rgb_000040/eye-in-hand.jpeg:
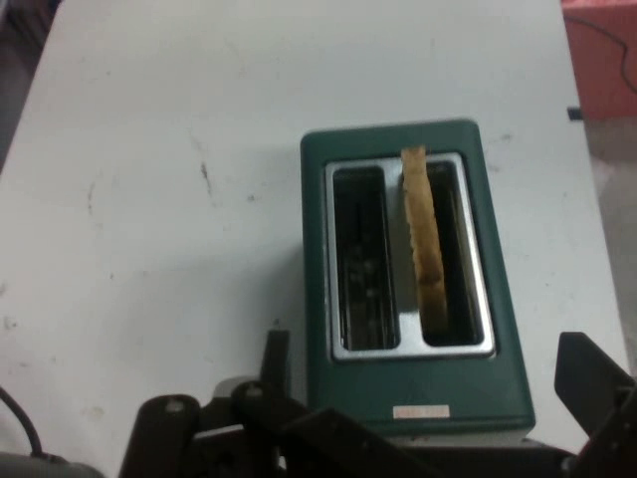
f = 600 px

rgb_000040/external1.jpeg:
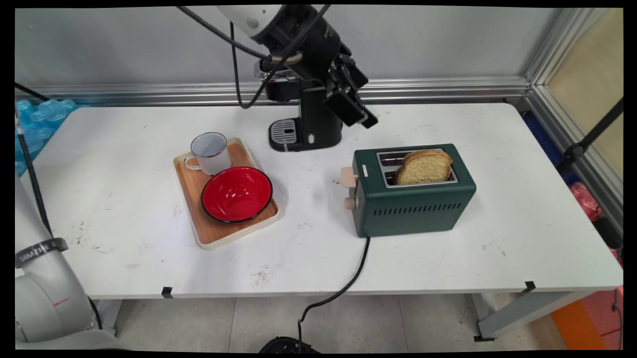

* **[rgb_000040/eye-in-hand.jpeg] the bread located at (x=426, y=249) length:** 114 millimeters
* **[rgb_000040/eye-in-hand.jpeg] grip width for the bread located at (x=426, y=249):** 16 millimeters
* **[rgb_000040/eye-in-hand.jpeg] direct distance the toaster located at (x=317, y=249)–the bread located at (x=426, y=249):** 86 millimeters
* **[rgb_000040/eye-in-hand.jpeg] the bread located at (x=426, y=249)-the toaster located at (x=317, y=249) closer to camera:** the bread
